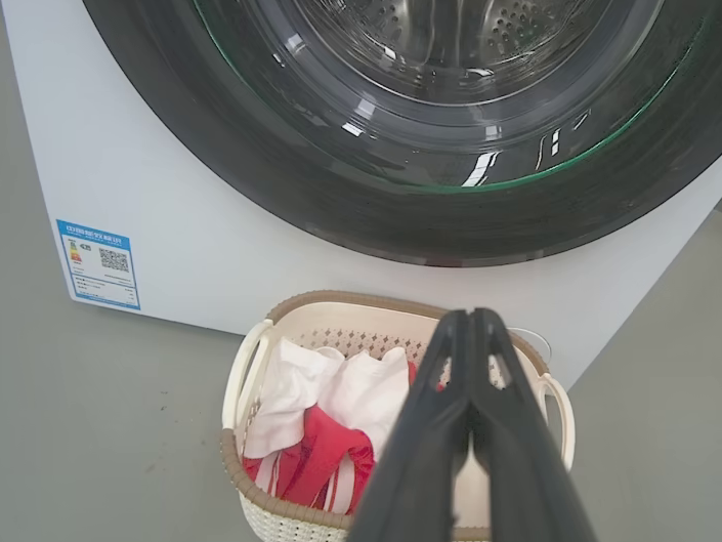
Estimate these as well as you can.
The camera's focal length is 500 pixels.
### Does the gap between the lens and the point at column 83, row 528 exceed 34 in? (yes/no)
No.

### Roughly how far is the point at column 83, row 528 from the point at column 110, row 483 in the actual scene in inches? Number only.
2

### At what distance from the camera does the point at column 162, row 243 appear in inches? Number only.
22

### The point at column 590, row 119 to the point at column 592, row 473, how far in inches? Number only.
20

